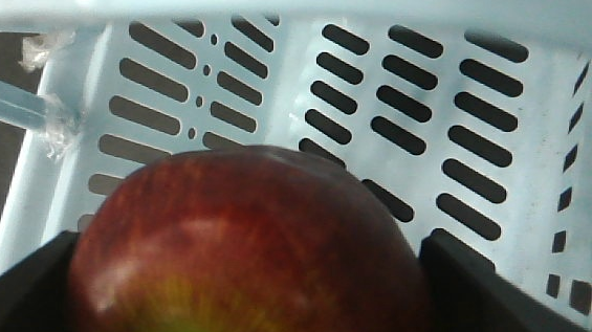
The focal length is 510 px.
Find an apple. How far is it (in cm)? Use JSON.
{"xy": [243, 279], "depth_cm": 8.0}
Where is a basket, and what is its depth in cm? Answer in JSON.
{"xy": [407, 46], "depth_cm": 28.4}
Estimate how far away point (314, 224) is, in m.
0.084
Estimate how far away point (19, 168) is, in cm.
18.5
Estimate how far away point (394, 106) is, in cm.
28.2
